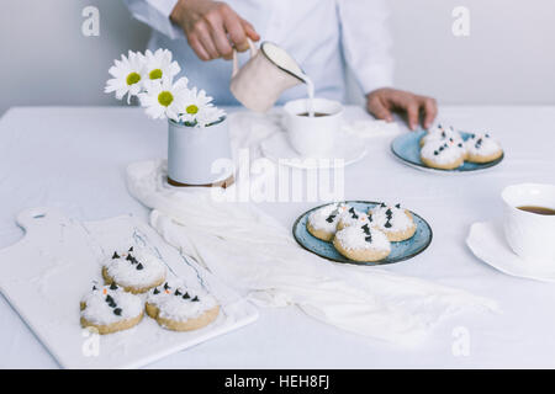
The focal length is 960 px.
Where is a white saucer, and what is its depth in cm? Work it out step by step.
Location: (299, 161)
Endpoints: (262, 150), (365, 154)
Size in the image = √((365 - 262)² + (154 - 150)²) = 103 px
Actual size ≈ 16.9 cm
Depth = focal length × actual size / size in the image = 960 × 16.9 / 103 = 157.5 cm
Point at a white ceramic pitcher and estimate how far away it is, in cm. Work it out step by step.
Location: (264, 76)
Endpoints: (236, 96), (291, 57)
Size in the image = √((291 - 236)² + (96 - 57)²) = 67 px
Actual size ≈ 10.6 cm
Depth = focal length × actual size / size in the image = 960 × 10.6 / 67 = 151.9 cm
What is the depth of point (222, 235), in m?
1.287
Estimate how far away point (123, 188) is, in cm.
144.1
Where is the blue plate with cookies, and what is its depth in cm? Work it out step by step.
Location: (363, 233)
Endpoints: (292, 229), (432, 235)
Size in the image = √((432 - 292)² + (235 - 229)²) = 140 px
Actual size ≈ 18.3 cm
Depth = focal length × actual size / size in the image = 960 × 18.3 / 140 = 125.5 cm
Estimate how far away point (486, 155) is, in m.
1.490
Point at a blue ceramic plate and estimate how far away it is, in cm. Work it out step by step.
Location: (364, 206)
Endpoints: (294, 235), (431, 241)
Size in the image = √((431 - 294)² + (241 - 235)²) = 137 px
Actual size ≈ 17.9 cm
Depth = focal length × actual size / size in the image = 960 × 17.9 / 137 = 125.4 cm
